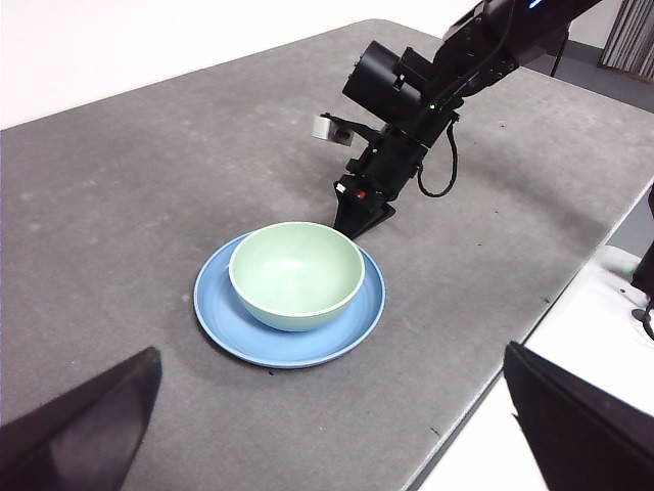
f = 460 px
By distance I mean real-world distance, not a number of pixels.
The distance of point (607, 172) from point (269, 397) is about 63.0 cm.
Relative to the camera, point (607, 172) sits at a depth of 73.2 cm.
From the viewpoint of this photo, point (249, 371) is 44.3 cm away.
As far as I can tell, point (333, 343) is 46.3 cm from the camera.
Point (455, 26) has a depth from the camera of 45.9 cm.
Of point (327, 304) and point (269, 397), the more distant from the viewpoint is point (327, 304).
